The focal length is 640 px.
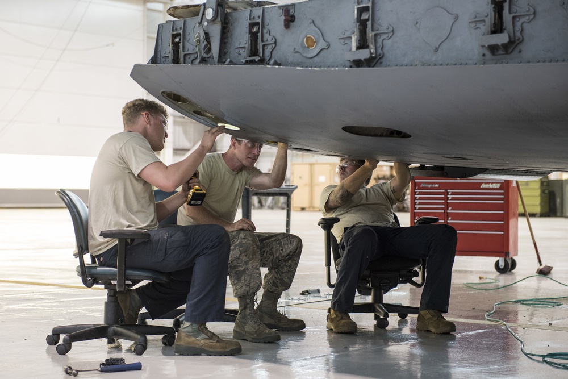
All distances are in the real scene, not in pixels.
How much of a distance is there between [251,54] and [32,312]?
8.60ft

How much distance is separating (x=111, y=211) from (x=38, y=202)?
22635 mm

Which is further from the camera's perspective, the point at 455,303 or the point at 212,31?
the point at 455,303

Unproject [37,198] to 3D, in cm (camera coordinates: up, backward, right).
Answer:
(-32, -2400, -921)

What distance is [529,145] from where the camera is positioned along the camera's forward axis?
10.5 ft

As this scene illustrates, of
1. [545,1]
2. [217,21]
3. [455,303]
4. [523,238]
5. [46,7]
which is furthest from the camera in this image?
[46,7]

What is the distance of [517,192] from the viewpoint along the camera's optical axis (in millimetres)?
7434

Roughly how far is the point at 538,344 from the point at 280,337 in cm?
138

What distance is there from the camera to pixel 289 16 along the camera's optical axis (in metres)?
2.66

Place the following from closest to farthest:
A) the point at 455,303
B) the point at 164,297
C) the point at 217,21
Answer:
1. the point at 217,21
2. the point at 164,297
3. the point at 455,303

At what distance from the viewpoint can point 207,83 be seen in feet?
9.50

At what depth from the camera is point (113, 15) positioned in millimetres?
21984

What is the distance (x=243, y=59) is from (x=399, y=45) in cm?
71

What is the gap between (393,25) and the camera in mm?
2414

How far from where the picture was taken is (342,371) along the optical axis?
278 cm

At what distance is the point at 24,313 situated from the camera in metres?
4.28

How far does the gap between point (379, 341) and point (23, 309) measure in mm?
2485

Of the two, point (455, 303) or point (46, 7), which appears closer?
point (455, 303)

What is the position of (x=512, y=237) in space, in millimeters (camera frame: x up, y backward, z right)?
(-520, -7000, 2484)

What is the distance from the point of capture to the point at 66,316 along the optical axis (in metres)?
4.18

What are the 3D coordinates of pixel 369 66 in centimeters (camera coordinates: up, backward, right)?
(47, -244, 32)

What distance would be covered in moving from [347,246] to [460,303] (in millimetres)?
1615

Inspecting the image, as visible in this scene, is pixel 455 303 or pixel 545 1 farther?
pixel 455 303
